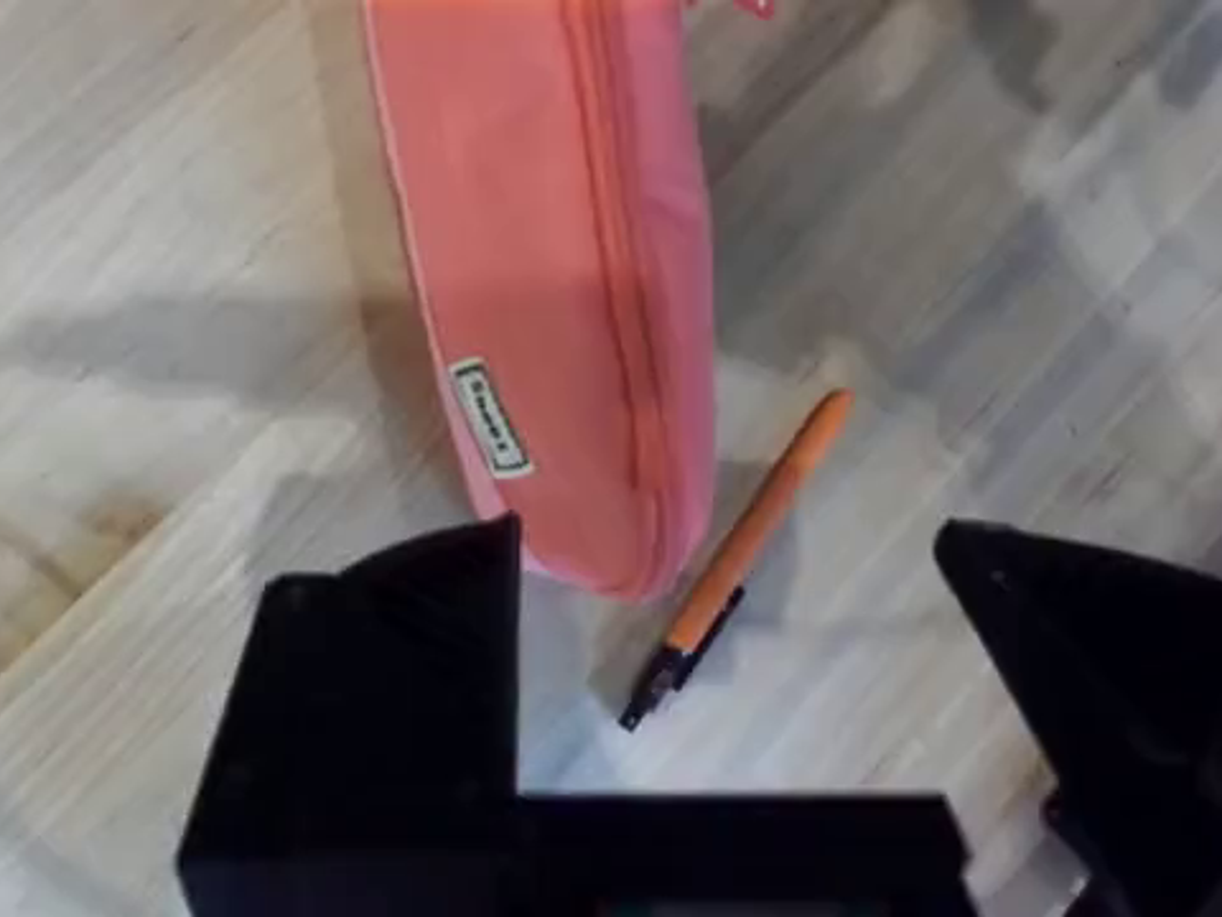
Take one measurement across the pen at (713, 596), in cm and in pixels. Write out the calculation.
Actual size: about 14.6 cm
Opposite edges: (626, 727), (851, 390)
Size in pixels = sqrt((851 - 626)^2 + (727 - 390)^2) = 405 px
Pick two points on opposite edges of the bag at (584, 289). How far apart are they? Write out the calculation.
Actual size: about 8.7 cm
Opposite edges: (422, 311), (712, 273)
Size in pixels = sqrt((712 - 422)^2 + (311 - 273)^2) = 292 px
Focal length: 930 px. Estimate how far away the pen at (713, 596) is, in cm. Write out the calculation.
Depth = focal length * actual size / size in pixels = 930 * 14.6 / 405 = 33.5 cm
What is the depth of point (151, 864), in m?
0.289
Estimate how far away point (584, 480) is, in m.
0.257
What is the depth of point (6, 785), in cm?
27.8
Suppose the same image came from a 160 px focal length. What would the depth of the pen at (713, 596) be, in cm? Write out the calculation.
Depth = focal length * actual size / size in pixels = 160 * 14.6 / 405 = 5.8 cm
